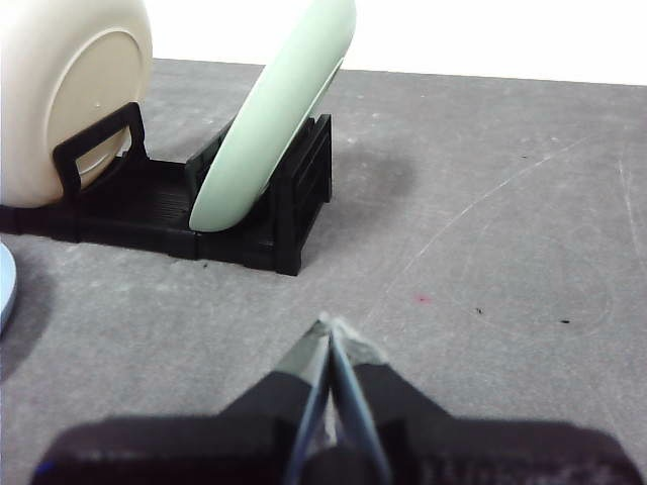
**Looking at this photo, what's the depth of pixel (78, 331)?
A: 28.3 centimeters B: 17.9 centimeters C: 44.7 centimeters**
A

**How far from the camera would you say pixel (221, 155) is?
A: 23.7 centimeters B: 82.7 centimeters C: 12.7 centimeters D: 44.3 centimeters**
A

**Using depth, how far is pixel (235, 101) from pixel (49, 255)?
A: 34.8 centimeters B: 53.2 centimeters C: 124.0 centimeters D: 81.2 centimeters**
A

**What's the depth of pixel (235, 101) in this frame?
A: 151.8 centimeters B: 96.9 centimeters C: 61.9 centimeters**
C

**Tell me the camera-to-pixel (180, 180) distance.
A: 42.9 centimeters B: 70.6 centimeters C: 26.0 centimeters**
A

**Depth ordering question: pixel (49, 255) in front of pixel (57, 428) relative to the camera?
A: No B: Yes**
A

